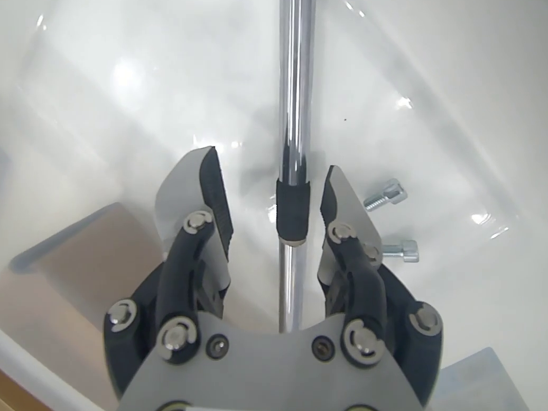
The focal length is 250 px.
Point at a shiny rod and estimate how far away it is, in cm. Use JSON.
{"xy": [297, 65], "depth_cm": 12.0}
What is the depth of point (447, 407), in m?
0.199
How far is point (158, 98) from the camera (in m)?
0.144
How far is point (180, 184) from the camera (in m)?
0.105
